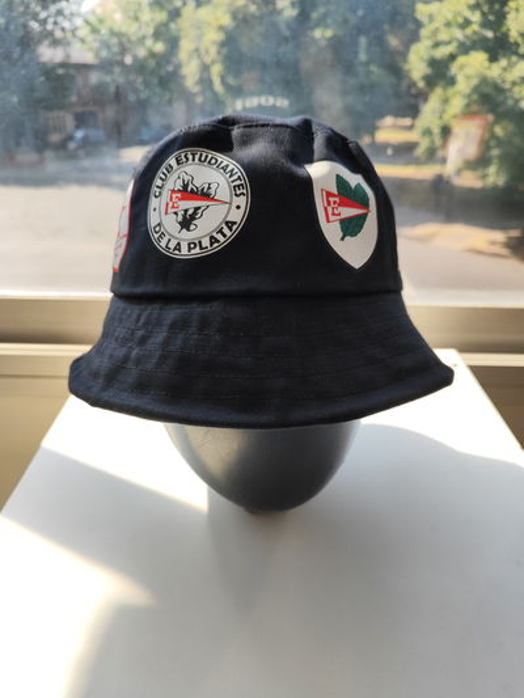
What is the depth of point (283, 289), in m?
0.248
